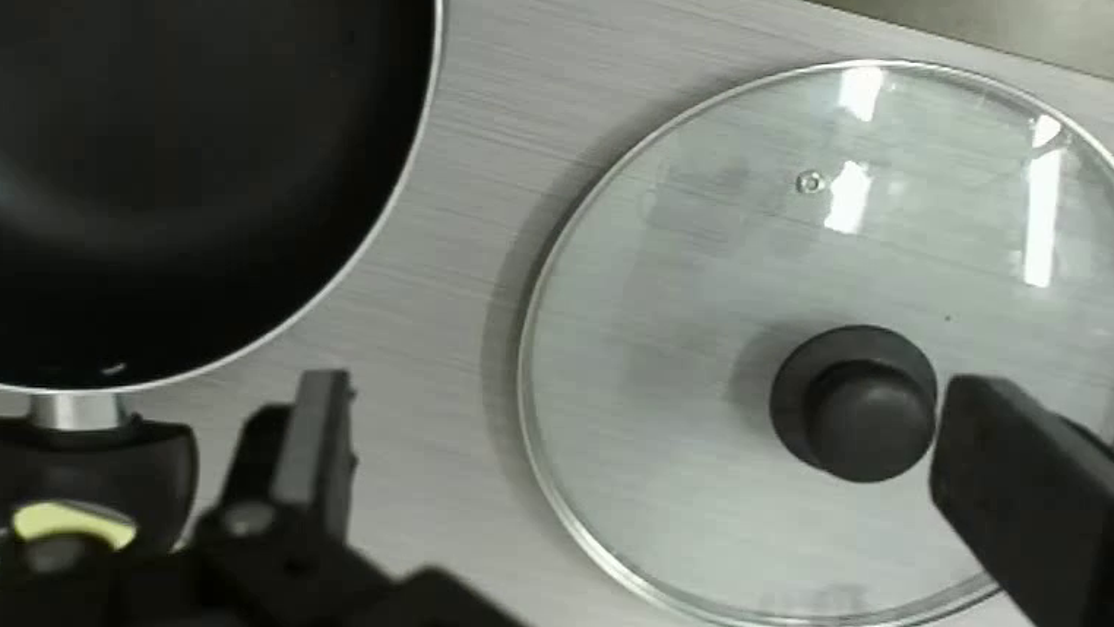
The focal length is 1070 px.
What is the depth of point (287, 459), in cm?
13.0
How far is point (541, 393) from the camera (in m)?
0.454
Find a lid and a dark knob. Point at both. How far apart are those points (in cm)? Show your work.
Lid: pixel (867, 234), depth ≈ 42.0 cm
Dark knob: pixel (854, 385), depth ≈ 38.5 cm
Offset in the image plane ≈ 5.9 cm
Depth offset = 42.0 − 38.5 = 3.5 cm
Straight-line distance = √(offset in the image plane² + depth offset²) = √(5.9² + 3.5²) = 6.9 cm
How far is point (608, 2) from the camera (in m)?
0.401
